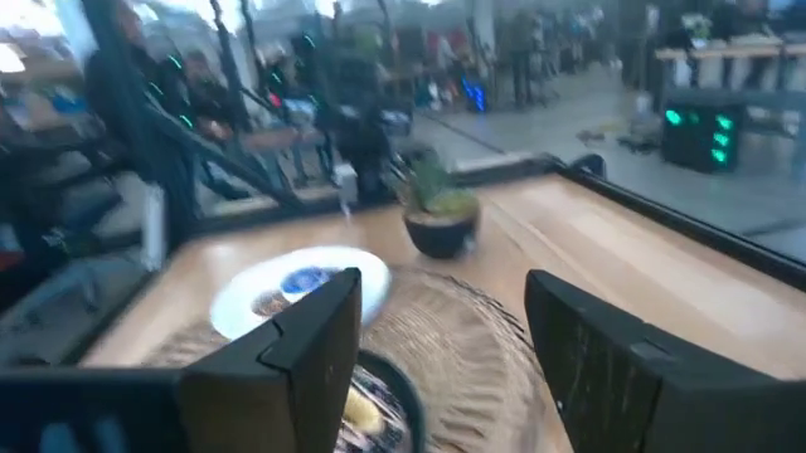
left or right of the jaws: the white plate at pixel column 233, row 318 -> left
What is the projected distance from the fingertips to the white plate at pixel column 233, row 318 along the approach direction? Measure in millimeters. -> ~271 millimeters
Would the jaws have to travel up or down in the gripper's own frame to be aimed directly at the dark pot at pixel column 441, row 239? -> down
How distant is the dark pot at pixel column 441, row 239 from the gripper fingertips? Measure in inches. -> ~16.1 inches
